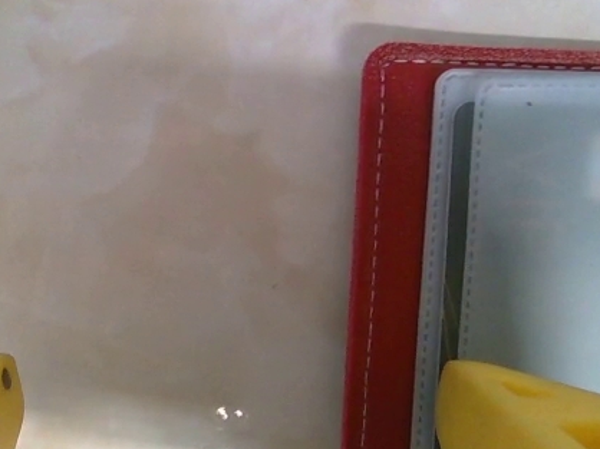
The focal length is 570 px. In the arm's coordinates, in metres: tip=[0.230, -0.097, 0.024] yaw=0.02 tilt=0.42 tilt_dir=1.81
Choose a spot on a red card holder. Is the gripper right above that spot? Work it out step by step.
Red card holder: pixel (401, 73)
Spot straight below the gripper: (236, 353)
Offset right in the image ≈ 0.028 m
Offset up in the image ≈ 0.052 m
Image right, in the arm's axes = (cos(yaw), sin(yaw)) = (cos(0.02), sin(0.02)) = (1.000, 0.020)
Image up, in the arm's axes = (-sin(yaw), cos(yaw)) = (-0.020, 1.000)
Move = offset right × image right + offset up × image up = 0.028 × (1.000, 0.020) + 0.052 × (-0.020, 1.000) = (0.027, 0.053) m
Target = tip + move = (0.230, -0.097) + (0.027, 0.053) = (0.257, -0.044) m
Length of the move = √(0.027² + 0.053²) = 0.059 m
Lined up (within 0.02 m)? 0.059 ≥ 0.02, so no
